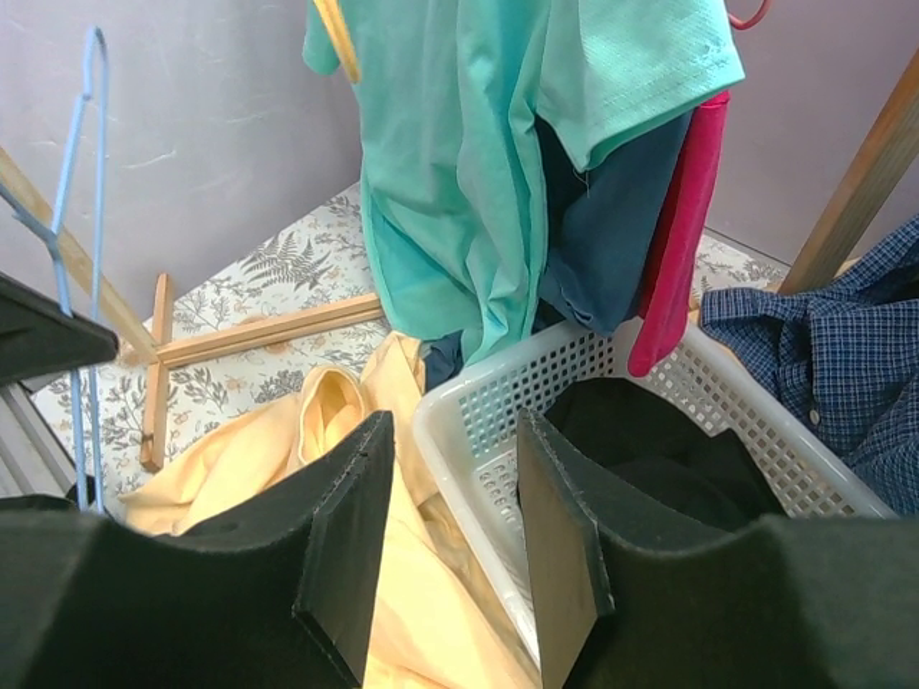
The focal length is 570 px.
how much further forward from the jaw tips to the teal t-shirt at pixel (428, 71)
0.374 m ahead.
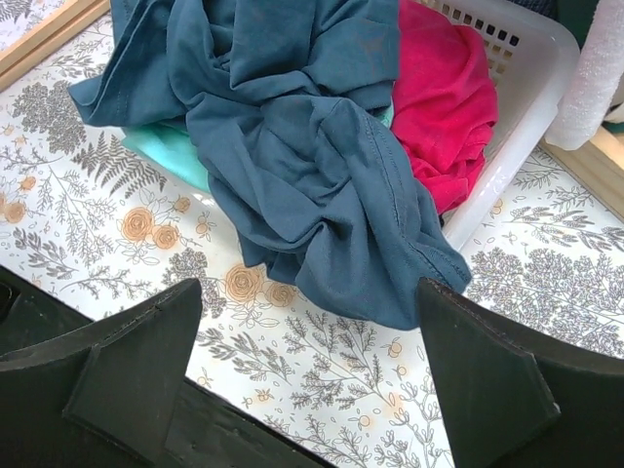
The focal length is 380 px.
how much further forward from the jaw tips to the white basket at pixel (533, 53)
0.213 m ahead.
